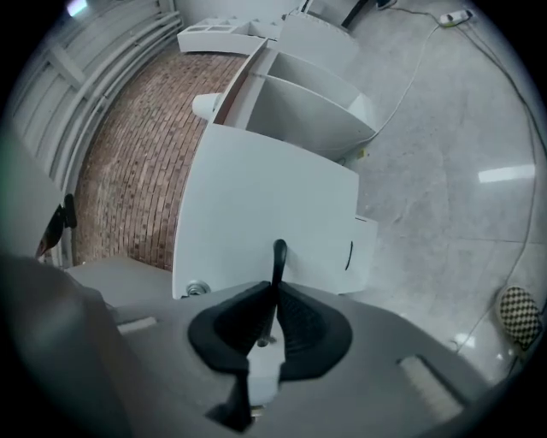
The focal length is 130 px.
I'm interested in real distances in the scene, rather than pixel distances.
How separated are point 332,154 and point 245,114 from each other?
711mm

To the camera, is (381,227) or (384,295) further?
(381,227)

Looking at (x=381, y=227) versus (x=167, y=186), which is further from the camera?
(x=167, y=186)

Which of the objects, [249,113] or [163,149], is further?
[163,149]

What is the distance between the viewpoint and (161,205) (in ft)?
2.50

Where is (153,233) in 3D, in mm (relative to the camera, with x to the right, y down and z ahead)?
(-883, 106, 743)

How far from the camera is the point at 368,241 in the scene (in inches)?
18.72

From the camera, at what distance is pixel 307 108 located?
521mm

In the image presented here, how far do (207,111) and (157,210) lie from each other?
2.502 feet

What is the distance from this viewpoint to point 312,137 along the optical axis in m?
0.72

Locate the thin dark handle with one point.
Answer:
(279,254)

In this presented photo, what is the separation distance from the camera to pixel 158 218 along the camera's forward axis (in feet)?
2.48

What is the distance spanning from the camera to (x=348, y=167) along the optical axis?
2.468 feet

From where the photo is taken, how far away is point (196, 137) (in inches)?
32.18

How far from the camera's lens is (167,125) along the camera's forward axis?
750 millimetres

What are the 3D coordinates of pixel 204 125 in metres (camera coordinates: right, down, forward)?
(-0.556, -0.755, 0.830)

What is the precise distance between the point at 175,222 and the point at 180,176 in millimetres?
335

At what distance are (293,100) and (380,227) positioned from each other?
2.357 feet
